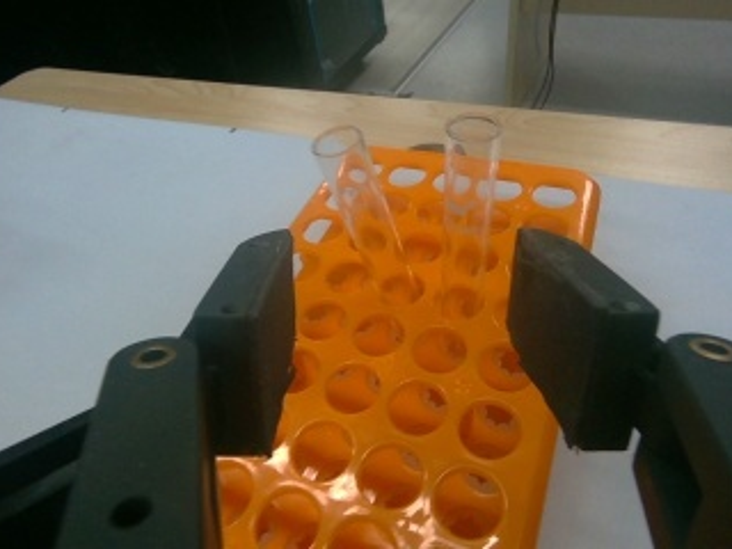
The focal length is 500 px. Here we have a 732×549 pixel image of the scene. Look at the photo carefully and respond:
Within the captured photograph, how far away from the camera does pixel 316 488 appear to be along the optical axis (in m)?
0.142

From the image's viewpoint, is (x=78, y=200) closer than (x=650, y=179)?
No

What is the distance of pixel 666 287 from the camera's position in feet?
0.765

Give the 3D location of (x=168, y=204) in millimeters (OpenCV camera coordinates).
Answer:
(-133, -47, 335)

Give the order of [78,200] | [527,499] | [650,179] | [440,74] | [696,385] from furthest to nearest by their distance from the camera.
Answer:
1. [440,74]
2. [78,200]
3. [650,179]
4. [527,499]
5. [696,385]

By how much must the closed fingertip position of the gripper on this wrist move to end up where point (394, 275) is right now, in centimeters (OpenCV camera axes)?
(0.2, -0.6, 8.2)

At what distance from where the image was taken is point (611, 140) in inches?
13.57

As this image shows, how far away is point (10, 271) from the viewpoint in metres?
0.311

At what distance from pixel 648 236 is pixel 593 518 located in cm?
15.0

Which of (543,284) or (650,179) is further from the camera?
(650,179)

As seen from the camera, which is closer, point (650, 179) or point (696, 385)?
point (696, 385)

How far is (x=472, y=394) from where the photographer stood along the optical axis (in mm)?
154

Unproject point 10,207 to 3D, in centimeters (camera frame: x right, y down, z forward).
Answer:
(-26.0, -4.9, 36.2)

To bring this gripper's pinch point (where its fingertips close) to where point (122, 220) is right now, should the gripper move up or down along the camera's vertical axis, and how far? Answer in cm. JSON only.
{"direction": "up", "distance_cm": 4.2}

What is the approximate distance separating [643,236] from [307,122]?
0.913 feet

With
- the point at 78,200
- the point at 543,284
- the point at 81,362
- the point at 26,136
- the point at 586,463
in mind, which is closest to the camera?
the point at 543,284

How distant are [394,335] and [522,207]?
0.082 m

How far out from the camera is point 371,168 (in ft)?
0.484

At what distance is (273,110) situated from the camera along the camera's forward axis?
44.6cm

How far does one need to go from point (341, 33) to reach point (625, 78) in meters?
0.944

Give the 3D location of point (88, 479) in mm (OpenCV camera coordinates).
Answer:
(-29, 22, 52)

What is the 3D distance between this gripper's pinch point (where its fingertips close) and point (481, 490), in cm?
6.2

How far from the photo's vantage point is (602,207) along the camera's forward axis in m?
0.277

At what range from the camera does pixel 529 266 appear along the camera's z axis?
0.094 metres

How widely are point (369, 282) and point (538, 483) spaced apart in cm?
9.2

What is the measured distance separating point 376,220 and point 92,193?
0.285m

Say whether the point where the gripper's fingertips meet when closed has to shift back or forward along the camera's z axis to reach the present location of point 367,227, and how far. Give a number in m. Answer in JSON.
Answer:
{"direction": "forward", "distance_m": 0.051}
